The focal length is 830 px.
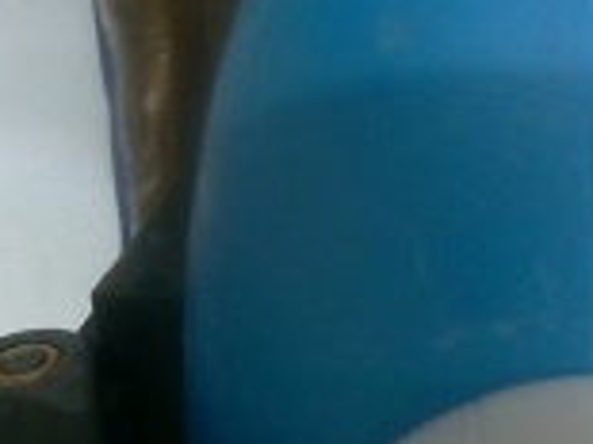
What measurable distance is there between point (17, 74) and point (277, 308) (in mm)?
223

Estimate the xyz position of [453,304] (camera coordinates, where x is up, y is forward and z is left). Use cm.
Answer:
(-0.6, 6.2, -1.2)

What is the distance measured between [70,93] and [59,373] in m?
0.205

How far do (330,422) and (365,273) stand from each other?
11 mm

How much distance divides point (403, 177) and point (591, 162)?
0.014 meters

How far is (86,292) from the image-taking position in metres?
0.294

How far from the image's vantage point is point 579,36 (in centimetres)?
6.2

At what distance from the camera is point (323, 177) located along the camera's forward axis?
0.067m

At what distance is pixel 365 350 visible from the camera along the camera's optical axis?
64 mm

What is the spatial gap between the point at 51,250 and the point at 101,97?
0.189 ft

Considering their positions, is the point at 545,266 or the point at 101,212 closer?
the point at 545,266

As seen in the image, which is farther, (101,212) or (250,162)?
(101,212)

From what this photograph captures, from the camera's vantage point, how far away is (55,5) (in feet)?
0.839

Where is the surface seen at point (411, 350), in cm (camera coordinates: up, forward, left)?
(-0.9, 6.2, -0.9)

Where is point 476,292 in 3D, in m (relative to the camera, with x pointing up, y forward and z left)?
(-0.005, 0.061, -0.013)

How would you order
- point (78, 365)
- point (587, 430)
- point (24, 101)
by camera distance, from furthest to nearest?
point (24, 101)
point (78, 365)
point (587, 430)

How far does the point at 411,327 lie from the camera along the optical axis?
6.2cm

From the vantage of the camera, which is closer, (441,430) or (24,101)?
(441,430)

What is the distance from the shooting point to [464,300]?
6.1 centimetres

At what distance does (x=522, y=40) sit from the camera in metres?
0.062

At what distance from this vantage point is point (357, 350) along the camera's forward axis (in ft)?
0.210

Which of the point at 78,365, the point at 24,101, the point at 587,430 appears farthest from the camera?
the point at 24,101
